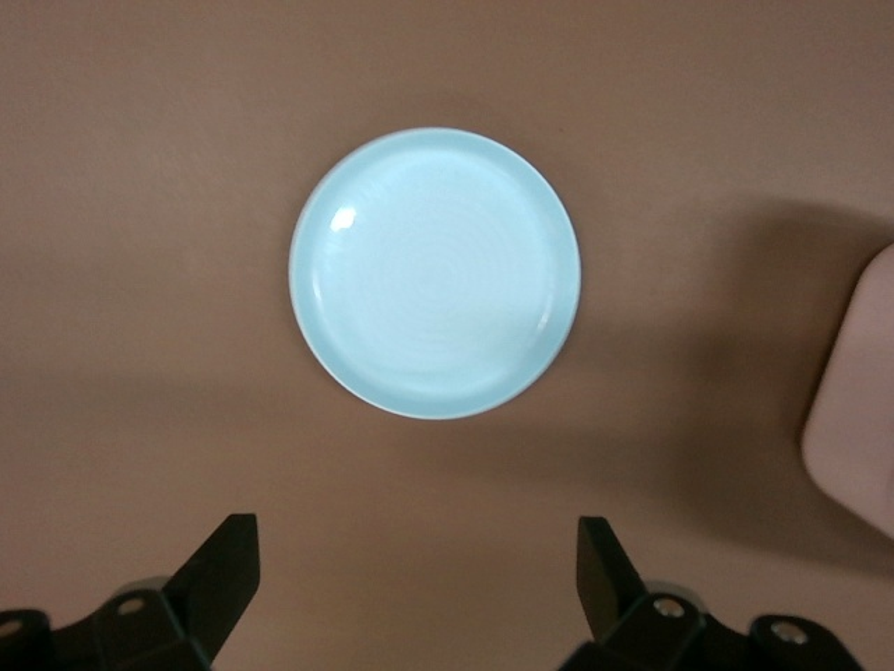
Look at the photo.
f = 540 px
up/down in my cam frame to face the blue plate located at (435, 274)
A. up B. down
A. up
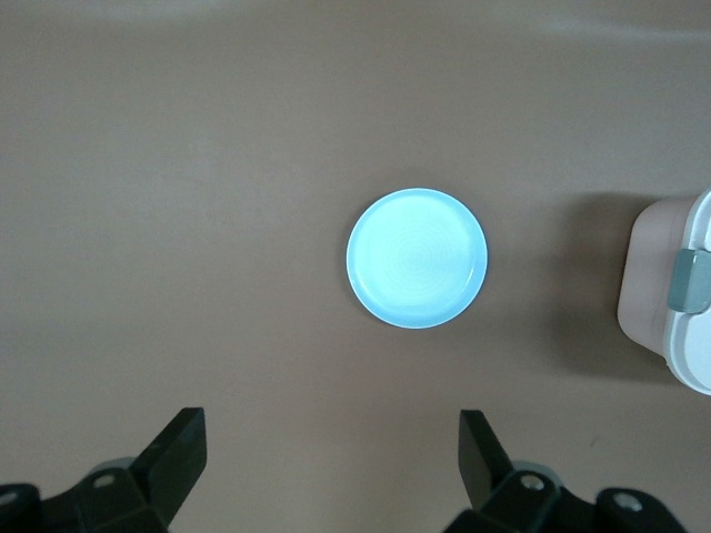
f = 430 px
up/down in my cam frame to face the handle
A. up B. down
A. up
